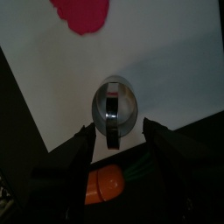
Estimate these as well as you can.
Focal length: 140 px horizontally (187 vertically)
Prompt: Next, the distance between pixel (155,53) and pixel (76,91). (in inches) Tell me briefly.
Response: Between pixel (155,53) and pixel (76,91), the distance is 4.4 inches.

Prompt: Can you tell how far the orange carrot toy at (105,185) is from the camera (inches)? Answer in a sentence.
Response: The camera sees the orange carrot toy at (105,185) at a depth of 7.7 inches.

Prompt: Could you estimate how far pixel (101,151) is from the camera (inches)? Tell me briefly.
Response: The scene depth at pixel (101,151) is 8.3 inches.

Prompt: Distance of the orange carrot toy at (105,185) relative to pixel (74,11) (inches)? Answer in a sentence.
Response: From pixel (74,11) to the orange carrot toy at (105,185) it is 7.0 inches.

